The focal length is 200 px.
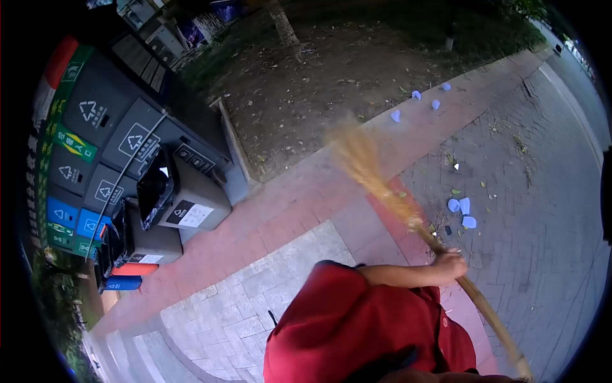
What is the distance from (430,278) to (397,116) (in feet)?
5.075

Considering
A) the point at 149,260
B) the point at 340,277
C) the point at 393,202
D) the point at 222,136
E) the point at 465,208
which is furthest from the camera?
the point at 222,136

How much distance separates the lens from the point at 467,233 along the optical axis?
1139 mm

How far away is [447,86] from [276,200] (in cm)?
217.2

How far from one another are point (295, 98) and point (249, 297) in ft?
6.286

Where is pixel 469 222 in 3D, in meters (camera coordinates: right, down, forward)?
(1.134, 0.199, 1.125)

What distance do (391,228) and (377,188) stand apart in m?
0.559

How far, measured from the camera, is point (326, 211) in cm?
144.6

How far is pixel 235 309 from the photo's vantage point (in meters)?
1.423

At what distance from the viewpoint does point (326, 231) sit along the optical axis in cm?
139.5

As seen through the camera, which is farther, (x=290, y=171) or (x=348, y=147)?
(x=290, y=171)

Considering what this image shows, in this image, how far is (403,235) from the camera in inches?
48.36

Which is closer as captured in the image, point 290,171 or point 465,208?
point 465,208

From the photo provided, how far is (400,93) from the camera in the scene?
63.98 inches

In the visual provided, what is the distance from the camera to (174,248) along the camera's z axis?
159.0cm

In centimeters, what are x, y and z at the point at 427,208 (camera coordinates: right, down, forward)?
(79.1, 9.3, 124.9)

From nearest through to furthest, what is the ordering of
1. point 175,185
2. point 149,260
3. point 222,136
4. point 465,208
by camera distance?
point 175,185 < point 465,208 < point 149,260 < point 222,136

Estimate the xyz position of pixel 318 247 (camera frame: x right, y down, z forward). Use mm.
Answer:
(9, 378, 1390)

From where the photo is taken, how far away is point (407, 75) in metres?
1.672

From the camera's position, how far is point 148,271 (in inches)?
74.43

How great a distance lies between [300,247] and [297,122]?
1.125 meters

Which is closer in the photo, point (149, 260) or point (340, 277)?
point (340, 277)

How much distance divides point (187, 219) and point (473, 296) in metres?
1.671
